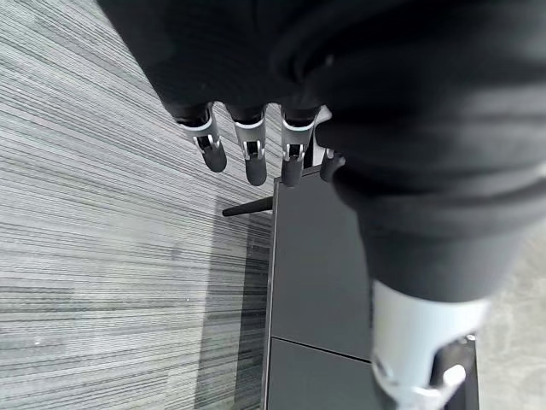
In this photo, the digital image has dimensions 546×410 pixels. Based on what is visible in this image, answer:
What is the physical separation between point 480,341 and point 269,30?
759 millimetres

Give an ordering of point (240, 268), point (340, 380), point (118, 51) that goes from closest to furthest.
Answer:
1. point (340, 380)
2. point (118, 51)
3. point (240, 268)

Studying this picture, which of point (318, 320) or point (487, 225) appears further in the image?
point (318, 320)

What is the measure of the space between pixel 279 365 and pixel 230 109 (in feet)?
1.775

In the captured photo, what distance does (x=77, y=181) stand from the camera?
52.6cm

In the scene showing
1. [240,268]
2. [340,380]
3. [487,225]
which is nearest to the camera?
[487,225]

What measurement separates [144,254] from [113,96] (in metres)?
0.355

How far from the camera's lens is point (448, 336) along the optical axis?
6.9cm

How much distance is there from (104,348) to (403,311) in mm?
656

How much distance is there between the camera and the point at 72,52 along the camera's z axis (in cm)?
53.2

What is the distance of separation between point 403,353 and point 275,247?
0.533 m

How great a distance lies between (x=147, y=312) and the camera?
612mm

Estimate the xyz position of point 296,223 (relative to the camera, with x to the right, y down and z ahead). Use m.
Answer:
(0.041, 0.006, 0.584)

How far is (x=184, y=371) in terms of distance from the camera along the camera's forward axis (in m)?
0.675

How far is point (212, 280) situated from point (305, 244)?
1.099ft

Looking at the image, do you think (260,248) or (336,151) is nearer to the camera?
(336,151)

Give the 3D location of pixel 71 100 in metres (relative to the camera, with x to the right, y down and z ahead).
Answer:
(-0.407, -0.237, 0.525)

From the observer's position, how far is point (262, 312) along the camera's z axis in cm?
88.7

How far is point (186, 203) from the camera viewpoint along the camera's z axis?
0.705m

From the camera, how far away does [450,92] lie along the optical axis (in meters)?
0.042

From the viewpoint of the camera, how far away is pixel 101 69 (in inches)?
22.42

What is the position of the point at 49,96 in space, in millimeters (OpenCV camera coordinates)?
(-429, -232, 499)

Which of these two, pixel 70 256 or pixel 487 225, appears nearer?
pixel 487 225
